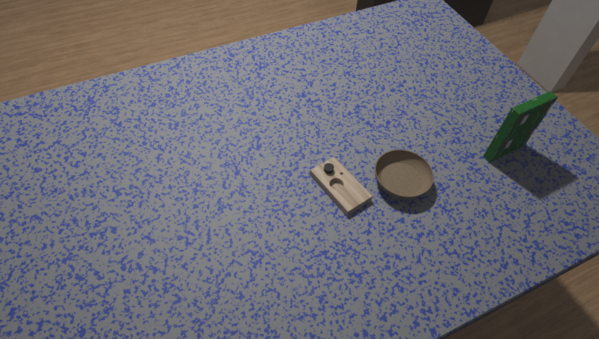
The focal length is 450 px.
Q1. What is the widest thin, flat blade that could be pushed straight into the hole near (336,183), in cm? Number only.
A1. 2.2

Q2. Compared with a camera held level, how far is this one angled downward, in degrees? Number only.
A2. 53

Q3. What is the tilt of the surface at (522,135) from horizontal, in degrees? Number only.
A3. 90

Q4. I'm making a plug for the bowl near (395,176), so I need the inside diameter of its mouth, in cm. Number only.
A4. 8.6

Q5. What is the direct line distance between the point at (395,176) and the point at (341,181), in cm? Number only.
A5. 8.5

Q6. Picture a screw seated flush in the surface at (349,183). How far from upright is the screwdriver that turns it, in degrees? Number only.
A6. 0

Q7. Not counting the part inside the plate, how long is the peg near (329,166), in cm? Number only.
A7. 0.7

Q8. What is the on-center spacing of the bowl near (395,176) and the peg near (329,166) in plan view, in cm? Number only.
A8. 11.3

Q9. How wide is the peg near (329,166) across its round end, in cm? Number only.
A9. 1.5

